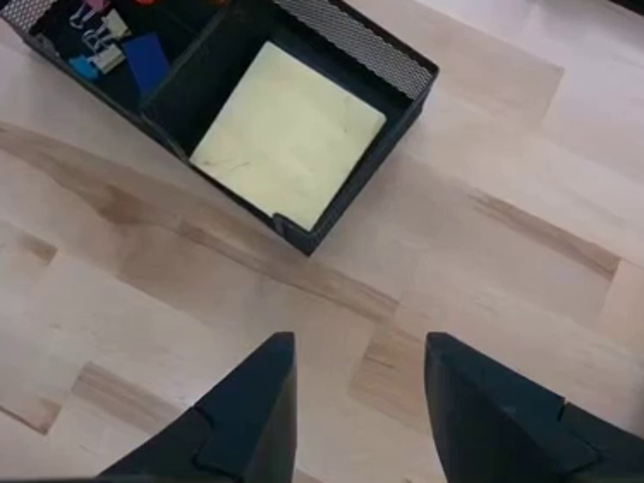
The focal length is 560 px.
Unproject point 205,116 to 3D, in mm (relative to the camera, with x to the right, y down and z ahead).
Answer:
(-63, -67, 303)

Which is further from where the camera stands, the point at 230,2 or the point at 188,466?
the point at 230,2

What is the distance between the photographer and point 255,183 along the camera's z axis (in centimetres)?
30.3

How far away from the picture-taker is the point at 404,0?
1.090 ft

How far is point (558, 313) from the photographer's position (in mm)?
298

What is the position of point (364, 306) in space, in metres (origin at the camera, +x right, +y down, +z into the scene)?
(0.023, 0.035, 0.298)

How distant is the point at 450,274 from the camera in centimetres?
30.2

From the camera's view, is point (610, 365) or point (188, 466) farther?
point (610, 365)

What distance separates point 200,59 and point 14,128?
123 millimetres

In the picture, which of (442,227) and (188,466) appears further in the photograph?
(442,227)

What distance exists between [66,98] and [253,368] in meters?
0.287

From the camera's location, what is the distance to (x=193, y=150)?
30.8 cm

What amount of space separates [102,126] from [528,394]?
0.297 m

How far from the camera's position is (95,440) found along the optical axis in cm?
28.4

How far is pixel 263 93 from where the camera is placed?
12.18 inches

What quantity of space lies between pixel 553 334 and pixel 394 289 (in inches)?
3.48

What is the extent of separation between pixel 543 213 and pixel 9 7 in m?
0.307

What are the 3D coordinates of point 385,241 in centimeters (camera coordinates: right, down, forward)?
(3.5, 0.0, 30.5)

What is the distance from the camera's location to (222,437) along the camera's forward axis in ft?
0.211

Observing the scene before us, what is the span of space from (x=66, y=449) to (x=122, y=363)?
0.169ft

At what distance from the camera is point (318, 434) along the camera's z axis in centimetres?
28.6
